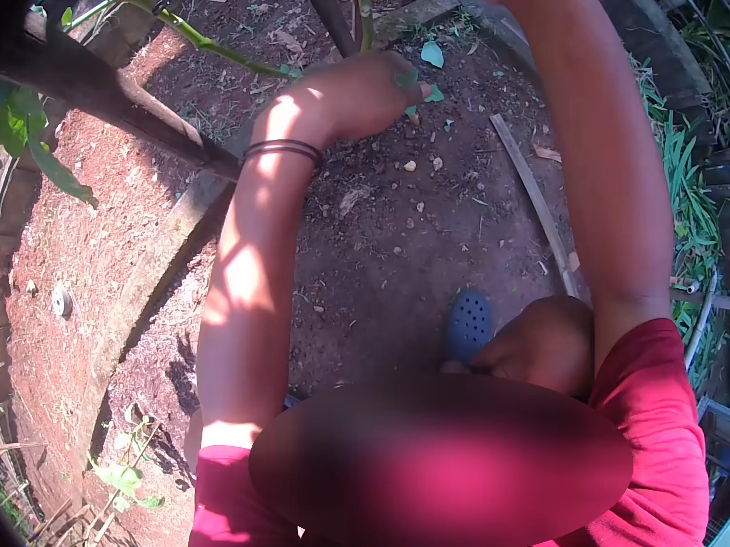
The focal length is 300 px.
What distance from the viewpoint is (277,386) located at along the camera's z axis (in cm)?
23.8

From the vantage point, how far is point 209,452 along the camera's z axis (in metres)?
0.179

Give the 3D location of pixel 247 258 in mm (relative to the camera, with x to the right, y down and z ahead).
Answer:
(-72, -9, 171)

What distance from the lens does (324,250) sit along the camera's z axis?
0.637 meters

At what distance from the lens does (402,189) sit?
2.046 feet

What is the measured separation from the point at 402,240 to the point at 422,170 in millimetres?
165

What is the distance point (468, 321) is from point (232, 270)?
0.572 meters

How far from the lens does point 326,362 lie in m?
0.665

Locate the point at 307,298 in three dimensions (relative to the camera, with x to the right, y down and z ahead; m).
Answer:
(-0.128, 0.054, 0.644)

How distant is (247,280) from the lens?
0.175m

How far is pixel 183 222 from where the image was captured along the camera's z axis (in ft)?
1.709

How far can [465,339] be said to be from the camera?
0.629 metres

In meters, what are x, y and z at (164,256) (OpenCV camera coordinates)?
(-0.433, -0.036, 0.527)

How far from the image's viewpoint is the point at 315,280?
2.120 ft

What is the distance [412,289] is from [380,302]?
7.9 cm
